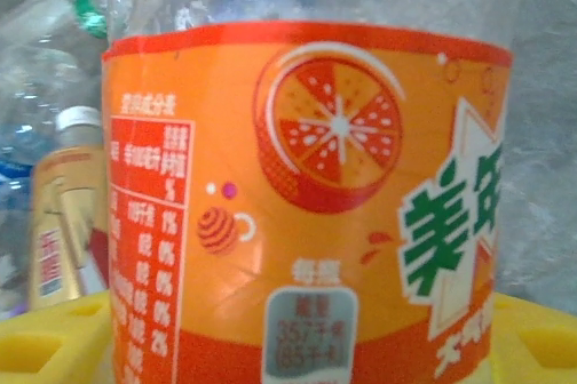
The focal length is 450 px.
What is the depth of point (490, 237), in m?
0.059
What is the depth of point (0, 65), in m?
0.321
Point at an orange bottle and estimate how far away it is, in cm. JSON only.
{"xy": [303, 210], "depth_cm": 4.8}
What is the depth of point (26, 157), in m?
0.333
